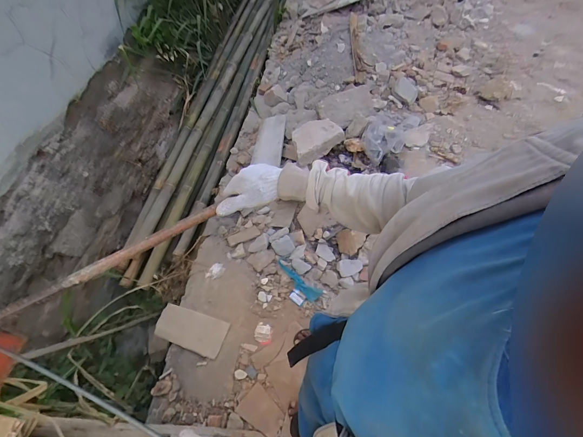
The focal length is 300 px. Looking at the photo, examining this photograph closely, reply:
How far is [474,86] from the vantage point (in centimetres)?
214.0

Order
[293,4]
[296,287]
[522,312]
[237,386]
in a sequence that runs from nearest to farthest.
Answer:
[522,312], [237,386], [296,287], [293,4]

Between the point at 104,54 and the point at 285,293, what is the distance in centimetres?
161.7

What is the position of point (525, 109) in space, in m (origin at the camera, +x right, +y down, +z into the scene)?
(1.596, -0.742, 2.049)

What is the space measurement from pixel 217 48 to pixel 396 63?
1.389 m

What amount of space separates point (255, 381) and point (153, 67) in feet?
6.170

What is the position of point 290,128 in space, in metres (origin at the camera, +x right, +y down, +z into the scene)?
(-0.005, -0.549, 1.847)

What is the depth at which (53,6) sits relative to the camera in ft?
4.278

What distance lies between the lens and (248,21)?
2271mm

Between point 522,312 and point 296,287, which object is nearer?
point 522,312

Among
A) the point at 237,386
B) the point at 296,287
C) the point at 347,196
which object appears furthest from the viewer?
the point at 296,287

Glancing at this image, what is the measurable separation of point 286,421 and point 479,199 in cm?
129.9

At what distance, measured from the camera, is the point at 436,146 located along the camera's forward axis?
1835mm

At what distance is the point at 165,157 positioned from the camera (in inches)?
85.45

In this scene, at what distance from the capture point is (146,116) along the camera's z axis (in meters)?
1.956

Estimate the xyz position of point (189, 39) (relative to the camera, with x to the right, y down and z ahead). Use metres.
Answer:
(-0.678, -1.192, 2.001)

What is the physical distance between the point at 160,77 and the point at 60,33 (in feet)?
2.038

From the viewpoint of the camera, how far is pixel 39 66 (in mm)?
1340

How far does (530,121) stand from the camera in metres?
2.008

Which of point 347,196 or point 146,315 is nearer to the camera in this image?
point 347,196

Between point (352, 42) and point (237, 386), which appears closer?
point (237, 386)

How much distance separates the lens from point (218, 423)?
1.242 metres

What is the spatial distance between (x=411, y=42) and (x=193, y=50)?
5.299 feet
